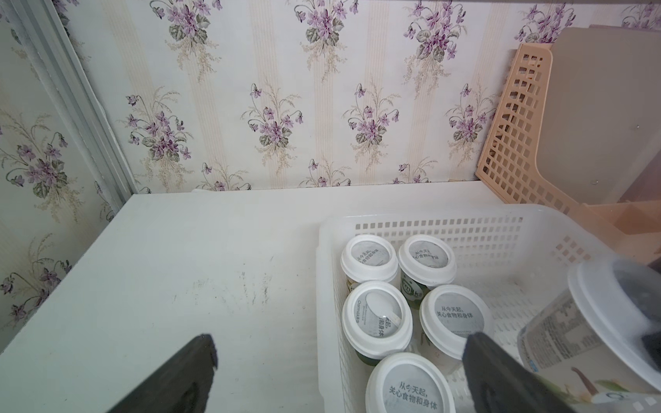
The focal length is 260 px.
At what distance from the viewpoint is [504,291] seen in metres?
0.377

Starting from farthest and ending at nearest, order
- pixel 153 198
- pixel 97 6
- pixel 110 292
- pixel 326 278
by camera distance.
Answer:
1. pixel 153 198
2. pixel 97 6
3. pixel 110 292
4. pixel 326 278

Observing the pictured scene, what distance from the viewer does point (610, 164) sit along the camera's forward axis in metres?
0.388

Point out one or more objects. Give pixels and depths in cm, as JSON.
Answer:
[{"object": "basket floor", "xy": [509, 307], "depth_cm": 35.8}]

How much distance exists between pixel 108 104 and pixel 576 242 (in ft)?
2.599

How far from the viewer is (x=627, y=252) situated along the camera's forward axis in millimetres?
345

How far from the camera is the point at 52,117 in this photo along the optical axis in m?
0.442

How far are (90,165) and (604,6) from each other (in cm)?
103.7

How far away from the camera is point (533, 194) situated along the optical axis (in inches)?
19.08

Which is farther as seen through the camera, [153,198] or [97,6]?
[153,198]

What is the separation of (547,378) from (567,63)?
1.730ft

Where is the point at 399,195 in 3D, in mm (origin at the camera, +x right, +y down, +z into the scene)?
(154, -25, 575)

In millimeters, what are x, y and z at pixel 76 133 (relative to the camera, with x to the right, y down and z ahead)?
(-450, -123, 480)

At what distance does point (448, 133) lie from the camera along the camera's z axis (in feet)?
1.956

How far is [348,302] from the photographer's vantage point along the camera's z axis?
0.269 m

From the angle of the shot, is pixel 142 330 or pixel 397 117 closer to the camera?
pixel 142 330

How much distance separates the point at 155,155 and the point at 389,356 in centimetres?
57.9

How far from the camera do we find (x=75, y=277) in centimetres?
40.8
